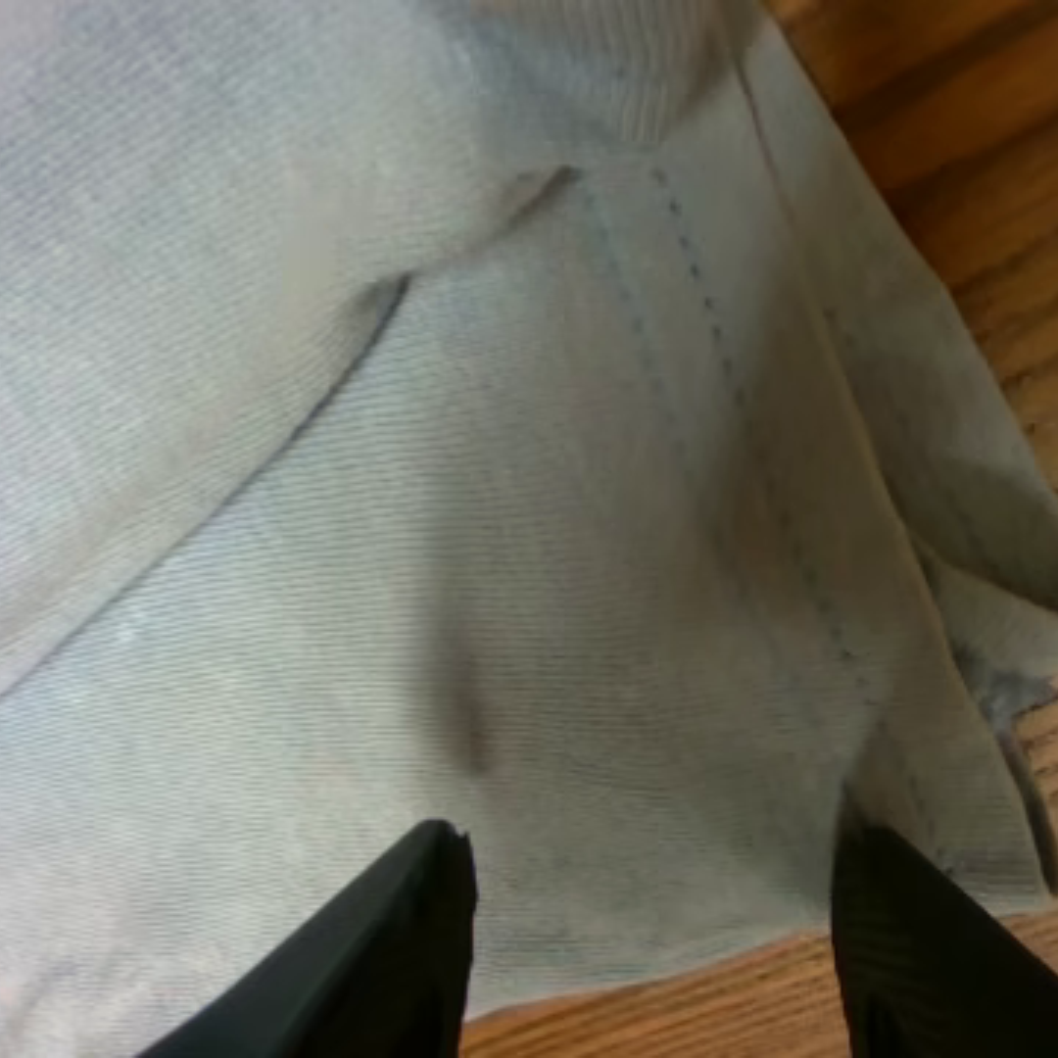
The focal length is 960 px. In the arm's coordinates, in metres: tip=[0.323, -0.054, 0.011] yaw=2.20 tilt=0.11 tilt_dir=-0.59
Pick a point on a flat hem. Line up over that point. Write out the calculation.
Flat hem: pixel (897, 559)
Spot straight below the gripper: (661, 778)
Offset right in the picture ≈ 0.023 m
Offset up in the picture ≈ 0.029 m
Picture right, in the arm's axes = (cos(yaw), sin(yaw)) = (cos(2.20), sin(2.20)) = (-0.589, 0.808)
Picture up, in the arm's axes = (-sin(yaw), cos(yaw)) = (-0.808, -0.589)
Move = offset right · picture right + offset up · picture up = 0.023 · (-0.589, 0.808) + 0.029 · (-0.808, -0.589) = (-0.037, 0.002) m
New position = tip + move = (0.323, -0.054) + (-0.037, 0.002) = (0.286, -0.052) m
Length of the move = √((-0.037)² + 0.002²) = 0.037 m
Lined up before the move (within 0.02 m)? 0.037 ≥ 0.02, so no
